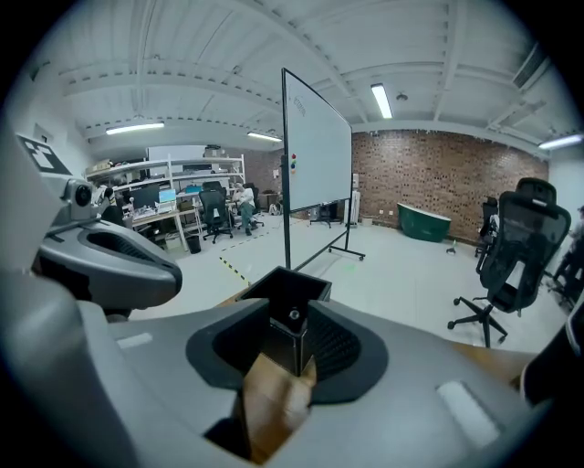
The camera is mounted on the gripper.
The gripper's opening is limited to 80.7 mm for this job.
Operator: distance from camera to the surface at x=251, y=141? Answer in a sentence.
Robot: Along the camera's viewing axis, the surface at x=251, y=141 is 4.09 metres out.
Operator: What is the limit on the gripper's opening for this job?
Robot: The gripper's opening is limited to 80.7 mm.
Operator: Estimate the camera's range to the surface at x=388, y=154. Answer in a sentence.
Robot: The distance between the camera and the surface at x=388, y=154 comes out to 2.72 metres.
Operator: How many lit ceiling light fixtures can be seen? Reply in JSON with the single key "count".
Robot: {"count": 4}
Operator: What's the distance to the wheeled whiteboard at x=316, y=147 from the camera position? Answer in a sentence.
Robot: The distance between the lens and the wheeled whiteboard at x=316, y=147 is 0.89 metres.
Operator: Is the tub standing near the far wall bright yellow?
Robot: No, the tub is dark green.
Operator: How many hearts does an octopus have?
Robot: An octopus has three hearts.
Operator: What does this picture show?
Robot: A fisheye view past a grey robotic gripper into a white-floored workshop with a whiteboard on a stand, office chairs, cluttered desks and shelves, a green tub and a brick wall.
